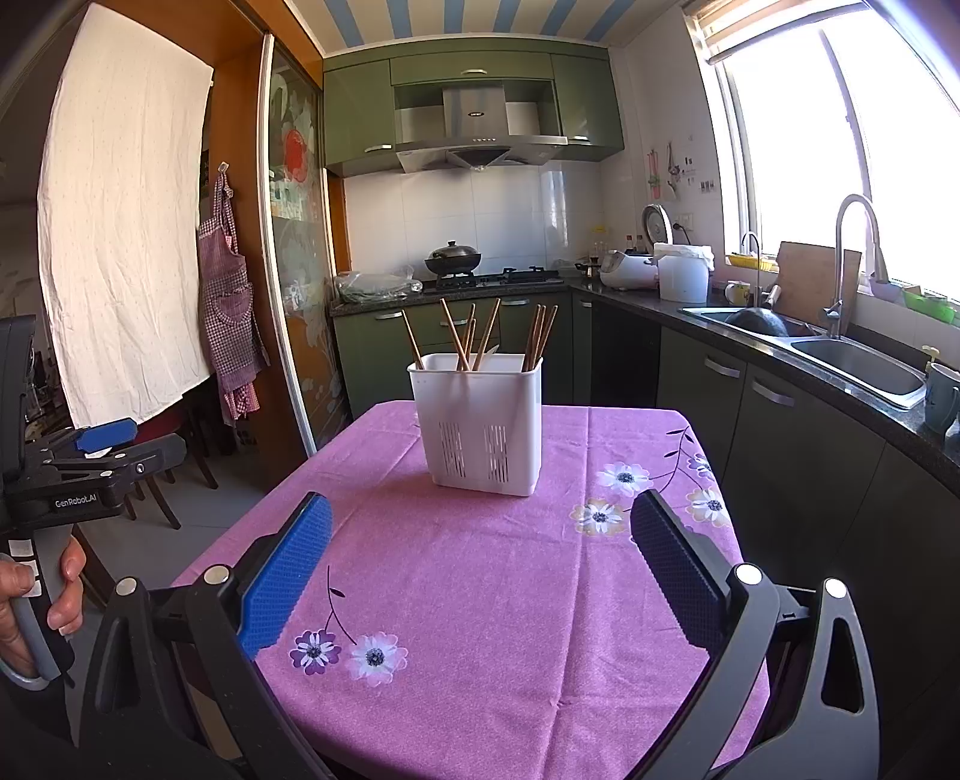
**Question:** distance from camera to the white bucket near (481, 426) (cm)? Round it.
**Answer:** Close to 40 cm.

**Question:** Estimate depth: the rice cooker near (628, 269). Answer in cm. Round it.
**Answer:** Close to 145 cm.

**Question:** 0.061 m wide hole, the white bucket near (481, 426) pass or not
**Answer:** no

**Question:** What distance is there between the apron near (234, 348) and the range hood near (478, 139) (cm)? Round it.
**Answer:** It comes to 156 cm.

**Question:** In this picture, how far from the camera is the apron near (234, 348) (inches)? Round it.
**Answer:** Estimated at 48 in.

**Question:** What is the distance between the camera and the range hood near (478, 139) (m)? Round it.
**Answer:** I'd estimate 1.62 m.

